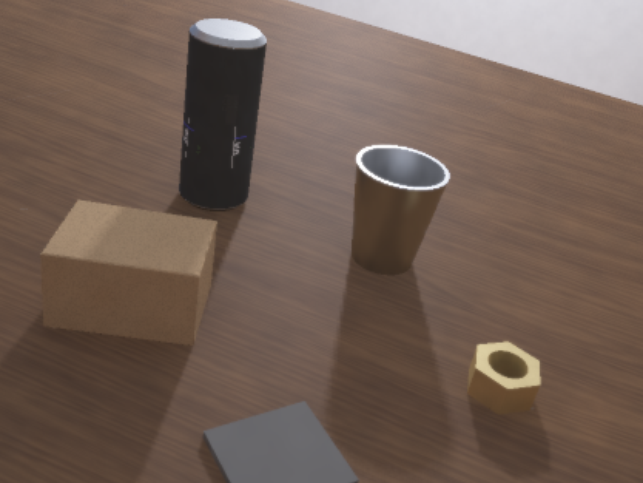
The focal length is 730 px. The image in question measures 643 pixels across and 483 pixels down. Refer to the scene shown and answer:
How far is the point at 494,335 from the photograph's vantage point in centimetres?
48.2

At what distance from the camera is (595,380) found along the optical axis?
0.457 m

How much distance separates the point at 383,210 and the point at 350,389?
13.0 cm

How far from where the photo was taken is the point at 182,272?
1.324ft

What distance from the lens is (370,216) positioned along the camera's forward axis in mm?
498

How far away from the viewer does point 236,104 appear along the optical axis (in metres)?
0.514

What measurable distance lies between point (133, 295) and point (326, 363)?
11.7 centimetres

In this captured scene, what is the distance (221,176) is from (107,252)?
0.491 ft

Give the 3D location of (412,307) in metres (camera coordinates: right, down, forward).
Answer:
(0.062, 0.045, 0.494)

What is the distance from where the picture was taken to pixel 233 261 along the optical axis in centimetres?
50.9

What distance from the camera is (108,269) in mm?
403

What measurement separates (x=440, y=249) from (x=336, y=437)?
0.727 feet

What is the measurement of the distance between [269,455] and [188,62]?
0.923 ft

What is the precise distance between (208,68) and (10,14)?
47.7cm

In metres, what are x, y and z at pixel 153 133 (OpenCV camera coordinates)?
(-0.149, -0.096, 0.658)

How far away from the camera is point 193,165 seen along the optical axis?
541mm

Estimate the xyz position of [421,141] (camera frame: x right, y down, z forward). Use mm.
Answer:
(103, -103, 744)

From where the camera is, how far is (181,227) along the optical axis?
0.441 m
